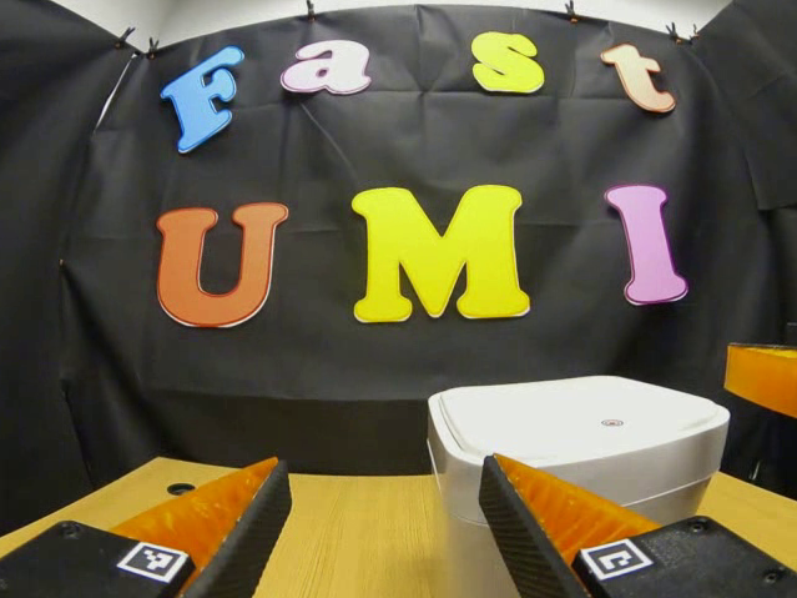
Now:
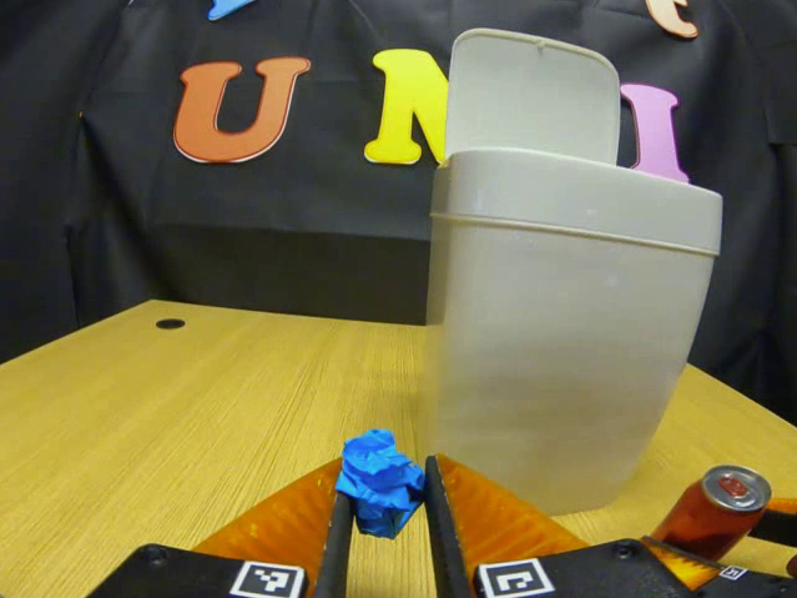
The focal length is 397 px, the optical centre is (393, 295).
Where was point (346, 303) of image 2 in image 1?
[354, 466]
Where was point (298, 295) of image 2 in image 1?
[305, 460]
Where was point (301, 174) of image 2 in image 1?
[292, 338]
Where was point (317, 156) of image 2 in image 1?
[306, 318]
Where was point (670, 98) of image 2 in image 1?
[657, 193]
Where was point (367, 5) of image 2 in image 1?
[338, 132]
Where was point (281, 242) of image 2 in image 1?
[280, 410]
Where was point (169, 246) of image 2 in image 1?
[169, 413]
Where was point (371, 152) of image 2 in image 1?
[360, 312]
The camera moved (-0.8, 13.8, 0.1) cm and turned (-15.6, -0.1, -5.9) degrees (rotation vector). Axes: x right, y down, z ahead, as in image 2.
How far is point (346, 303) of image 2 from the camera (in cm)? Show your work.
Same point in image 1: (354, 466)
Lens distortion: too large to triangulate
Estimated depth ≈ 75.0 cm
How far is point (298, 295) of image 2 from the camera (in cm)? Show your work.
Same point in image 1: (305, 460)
Lens distortion: too large to triangulate
Estimated depth ≈ 75.0 cm
